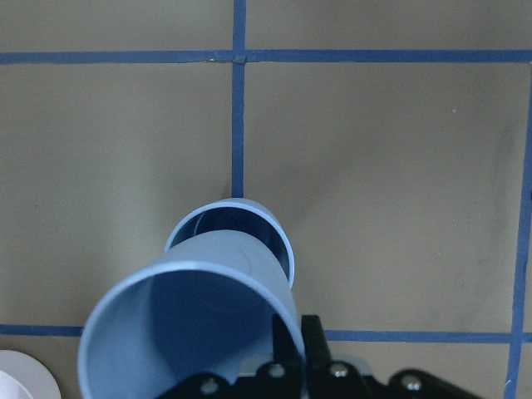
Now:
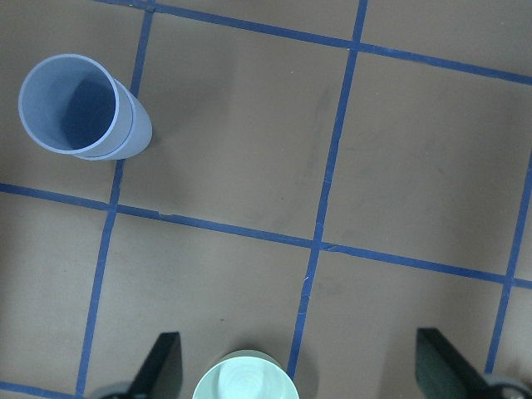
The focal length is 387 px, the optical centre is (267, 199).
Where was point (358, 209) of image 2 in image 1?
out of view
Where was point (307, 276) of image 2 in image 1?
[508, 379]
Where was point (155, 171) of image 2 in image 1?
hidden
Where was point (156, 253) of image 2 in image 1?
hidden
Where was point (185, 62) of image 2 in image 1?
[301, 126]
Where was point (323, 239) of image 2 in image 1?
[525, 329]
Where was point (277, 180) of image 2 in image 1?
[452, 263]
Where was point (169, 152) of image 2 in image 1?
[299, 251]
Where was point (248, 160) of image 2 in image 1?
[408, 242]
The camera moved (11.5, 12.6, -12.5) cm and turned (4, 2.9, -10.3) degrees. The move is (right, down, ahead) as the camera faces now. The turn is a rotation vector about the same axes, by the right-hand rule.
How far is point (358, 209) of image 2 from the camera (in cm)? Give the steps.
Match in image 1: out of view, so can't triangulate
Estimated depth: about 45.8 cm
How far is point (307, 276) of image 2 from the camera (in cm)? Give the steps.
Match in image 1: (508, 379)
Lens distortion: small
Corrected for the turn = (508, 379) rotated by (-4, -2.9, 10.3) degrees = (452, 447)
Parallax in y = 447 - 276 = 171 px
Pixels from centre = 447 - 199 = 248 px
Depth = (focal length * move down - pixels from centre * move ahead) / parallax = (387 * 12.6 - 248 * (-12.5)) / 171 = (4876.2 - (-3100)) / 171 = 7976.2 / 171 = 46.6 cm
